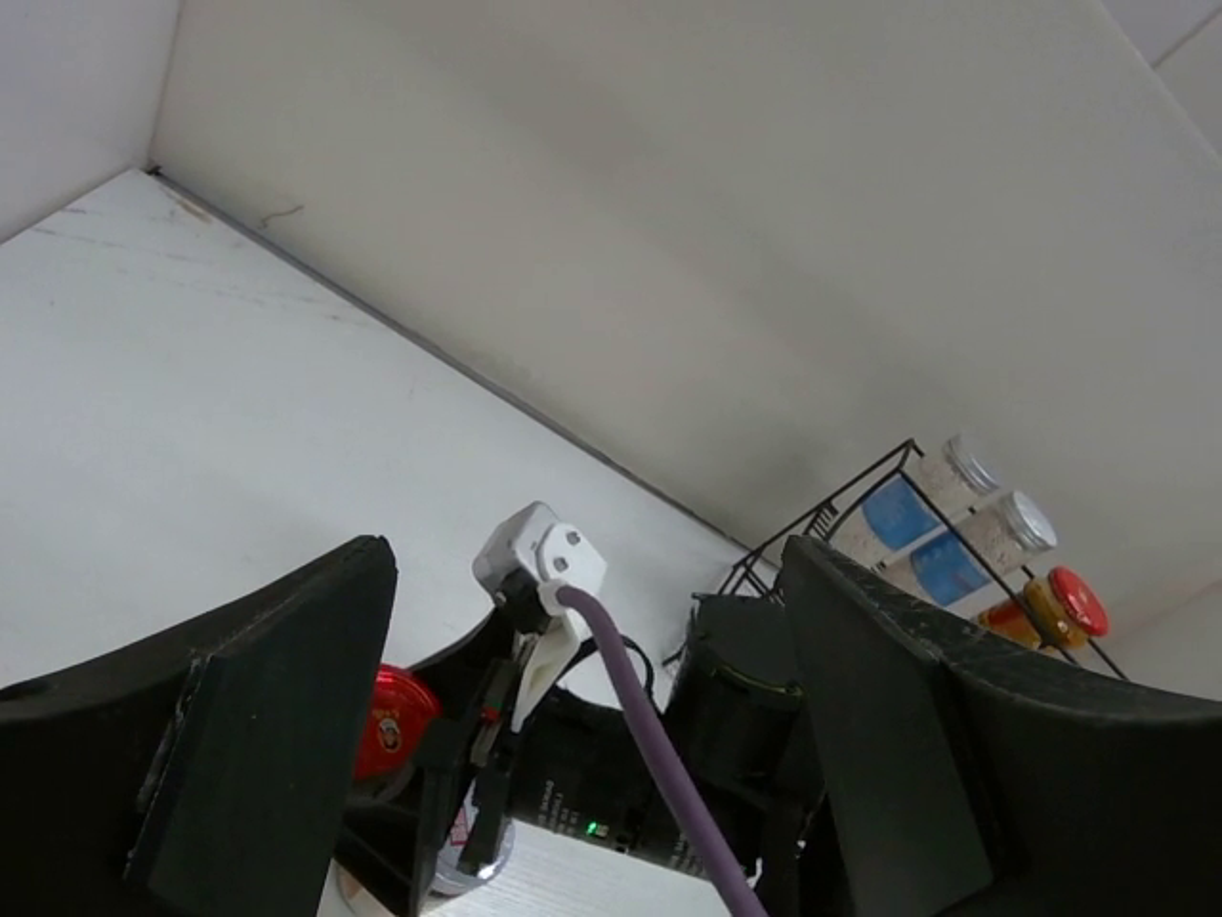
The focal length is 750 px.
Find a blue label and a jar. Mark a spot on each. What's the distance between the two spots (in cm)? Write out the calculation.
Blue label: at (948, 572), depth ≈ 65.8 cm
Jar: at (1012, 533), depth ≈ 61.8 cm
Difference in the image plane ≈ 5.2 cm
Depth difference = 65.8 - 61.8 = 4.0 cm
Straight-line distance = √(difference in the image plane² + depth difference²) = √(5.2² + 4.0²) = 6.6 cm
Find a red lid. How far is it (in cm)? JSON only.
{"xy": [1079, 600], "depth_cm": 63.0}
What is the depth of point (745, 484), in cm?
84.7
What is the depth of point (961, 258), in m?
0.66
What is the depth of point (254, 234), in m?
0.68
